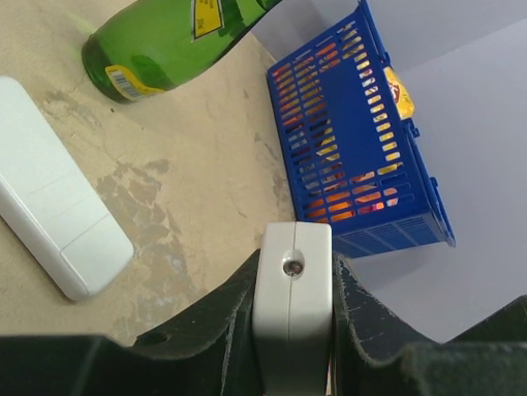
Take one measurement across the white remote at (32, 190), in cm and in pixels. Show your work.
True span ~ 5.1 cm
Edge pixels: (0, 214), (74, 162)
Apparent span = sqrt((74 - 0)**2 + (214 - 162)**2) = 90 px
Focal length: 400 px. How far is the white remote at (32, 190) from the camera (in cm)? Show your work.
Distance = focal length * true span / apparent span = 400 * 5.1 / 90 = 22.7 cm
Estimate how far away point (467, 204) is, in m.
0.801
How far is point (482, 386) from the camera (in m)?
0.031
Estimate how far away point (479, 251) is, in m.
0.768
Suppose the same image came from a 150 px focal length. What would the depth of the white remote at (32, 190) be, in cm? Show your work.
Distance = focal length * true span / apparent span = 150 * 5.1 / 90 = 8.5 cm
